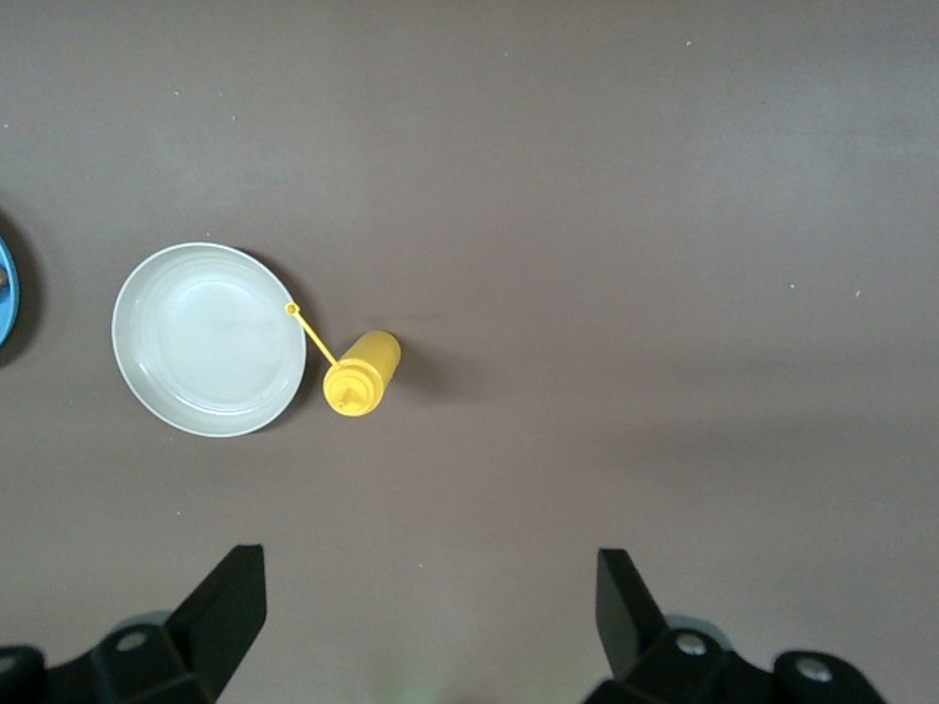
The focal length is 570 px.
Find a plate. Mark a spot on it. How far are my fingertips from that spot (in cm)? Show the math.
Where the fingertips would meet: pixel (435, 561), depth ≈ 16.4 cm
Plate: pixel (210, 351), depth ≈ 58.9 cm
Forward = object depth - fingertip depth = 58.9 - 16.4 = 42.5 cm
Right of the fingertips ≈ -26.3 cm
Down from the fingertips ≈ -6.3 cm
Total distance = √(forward² + right² + down²) = √(42.5² + (-26.3)² + (-6.3)²) = 50.4 cm
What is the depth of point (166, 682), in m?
0.091
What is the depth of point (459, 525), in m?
0.625
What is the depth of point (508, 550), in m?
0.630
